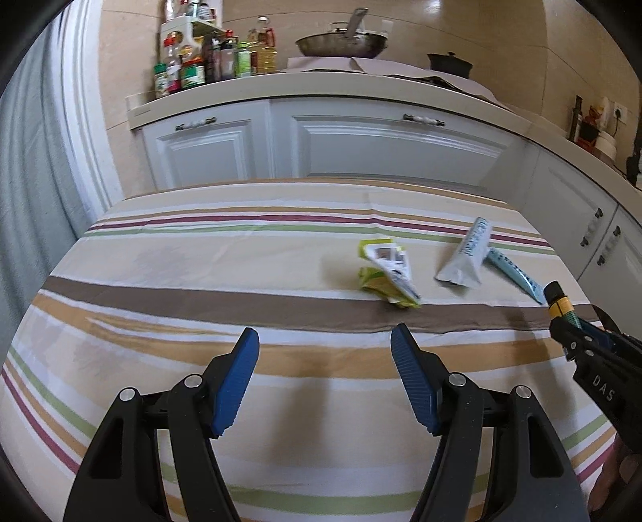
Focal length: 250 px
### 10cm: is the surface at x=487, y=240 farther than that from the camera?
yes

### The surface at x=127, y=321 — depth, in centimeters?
approx. 16.0cm

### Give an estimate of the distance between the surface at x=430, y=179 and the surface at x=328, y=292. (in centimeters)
approx. 62.7cm

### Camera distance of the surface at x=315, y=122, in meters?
approx. 0.540m

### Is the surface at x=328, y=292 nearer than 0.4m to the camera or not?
yes

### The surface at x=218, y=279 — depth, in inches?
approx. 7.9in

